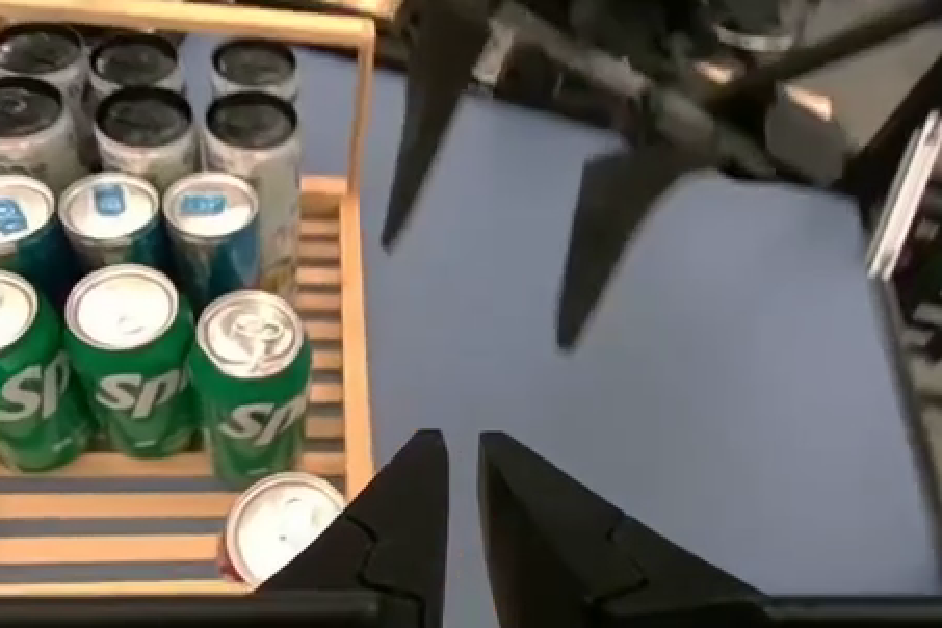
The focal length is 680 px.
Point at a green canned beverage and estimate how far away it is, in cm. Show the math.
Pixel: (127, 315)
Edge pixels: (76, 363), (186, 358)
Size in the image = √((186 - 76)² + (363 - 358)²) = 110 px
True size ≈ 5.3 cm
Distance = focal length · true size / size in the image = 680 · 5.3 / 110 = 32.8 cm
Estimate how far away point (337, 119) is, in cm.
66.9
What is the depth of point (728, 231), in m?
0.652
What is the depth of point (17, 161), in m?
0.370
